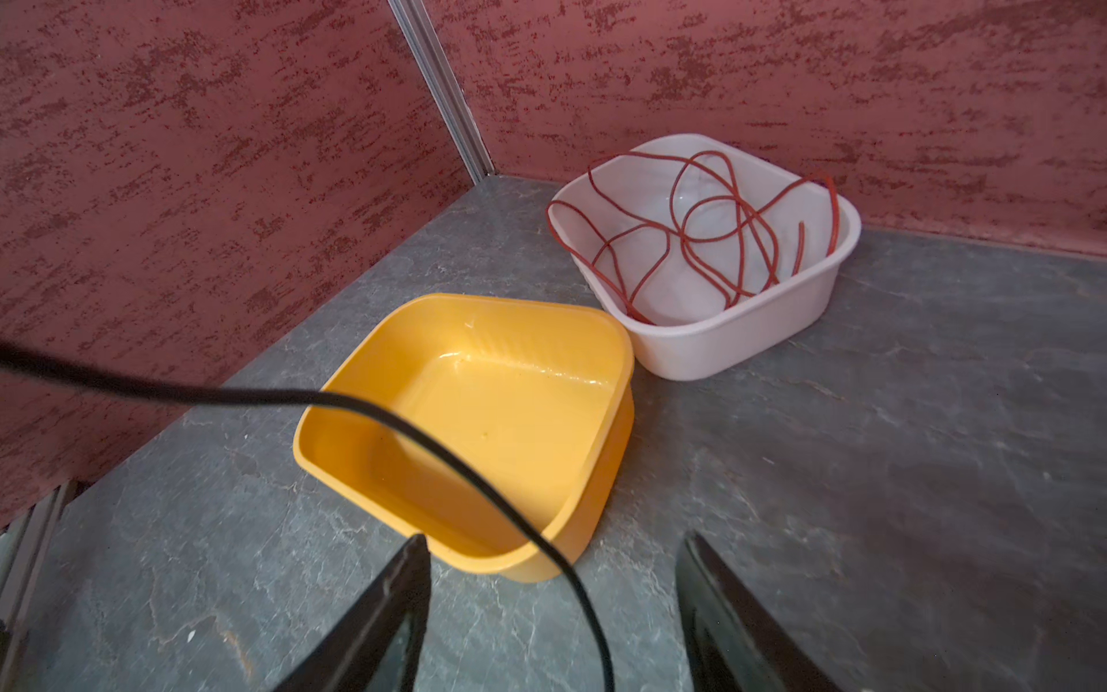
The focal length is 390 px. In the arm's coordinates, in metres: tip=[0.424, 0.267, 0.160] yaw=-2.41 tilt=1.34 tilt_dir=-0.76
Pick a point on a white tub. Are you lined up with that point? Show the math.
White tub: pixel (701, 337)
Going straight down, the gripper lands at: (647, 680)
Offset right in the picture ~ 0.071 m
Offset up in the picture ~ 0.133 m
Picture right, in the arm's axes = (cos(yaw), sin(yaw)) = (cos(-2.41), sin(-2.41)) = (-0.744, -0.668)
Picture up, in the arm's axes = (-sin(yaw), cos(yaw)) = (0.668, -0.744)
Move = offset right * picture right + offset up * picture up = 0.071 * (-0.744, -0.668) + 0.133 * (0.668, -0.744) = (0.036, -0.146) m
Goal = tip + move = (0.424, 0.267) + (0.036, -0.146) = (0.460, 0.121) m
Length of the move = sqrt(0.036**2 + (-0.146)**2) = 0.150 m
Lined up (within 0.02 m)? 0.150 >= 0.02, so no
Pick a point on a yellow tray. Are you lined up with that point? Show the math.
Yellow tray: pixel (509, 376)
Going straight down, the gripper lands at: (647, 680)
Offset right in the picture ~ -0.077 m
Offset up in the picture ~ 0.197 m
Picture right, in the arm's axes = (cos(yaw), sin(yaw)) = (cos(-2.41), sin(-2.41)) = (-0.744, -0.668)
Picture up, in the arm's axes = (-sin(yaw), cos(yaw)) = (0.668, -0.744)
Move = offset right * picture right + offset up * picture up = -0.077 * (-0.744, -0.668) + 0.197 * (0.668, -0.744) = (0.189, -0.095) m
Goal = tip + move = (0.424, 0.267) + (0.189, -0.095) = (0.613, 0.172) m
Length of the move = sqrt(0.189**2 + (-0.095)**2) = 0.212 m
Lined up (within 0.02 m)? 0.212 >= 0.02, so no
